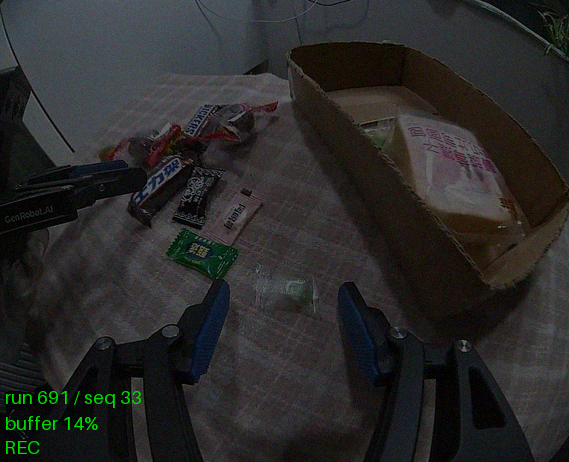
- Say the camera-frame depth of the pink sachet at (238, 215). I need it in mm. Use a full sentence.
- From the viewpoint of this photo, the pink sachet at (238, 215) is 164 millimeters away.
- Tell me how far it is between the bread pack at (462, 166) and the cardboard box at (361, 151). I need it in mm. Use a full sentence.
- The distance separating the bread pack at (462, 166) and the cardboard box at (361, 151) is roughly 70 millimeters.
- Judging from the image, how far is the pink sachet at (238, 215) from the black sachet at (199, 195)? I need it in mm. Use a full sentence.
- A straight line from the pink sachet at (238, 215) to the black sachet at (199, 195) would be 35 millimeters long.
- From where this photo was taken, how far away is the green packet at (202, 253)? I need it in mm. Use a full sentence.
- Seen from the camera, the green packet at (202, 253) lies at a depth of 150 millimeters.
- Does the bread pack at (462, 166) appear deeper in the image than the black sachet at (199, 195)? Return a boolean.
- False
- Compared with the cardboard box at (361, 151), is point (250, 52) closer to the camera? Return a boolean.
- False
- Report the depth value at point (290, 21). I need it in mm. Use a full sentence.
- In this image, the depth of point (290, 21) is roughly 480 millimeters.
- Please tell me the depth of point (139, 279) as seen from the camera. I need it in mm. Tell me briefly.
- The range from the camera to point (139, 279) is 147 millimeters.
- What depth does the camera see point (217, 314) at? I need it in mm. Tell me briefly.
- The z-distance from the camera to point (217, 314) is 97 millimeters.
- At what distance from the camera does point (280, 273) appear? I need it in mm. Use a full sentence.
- From where the picture was taken, point (280, 273) is about 145 millimeters away.
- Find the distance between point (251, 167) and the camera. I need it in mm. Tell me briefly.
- Measured from the camera, point (251, 167) is 193 millimeters away.
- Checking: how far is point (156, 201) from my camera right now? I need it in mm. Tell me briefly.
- Point (156, 201) appears at a camera distance of 172 millimeters.
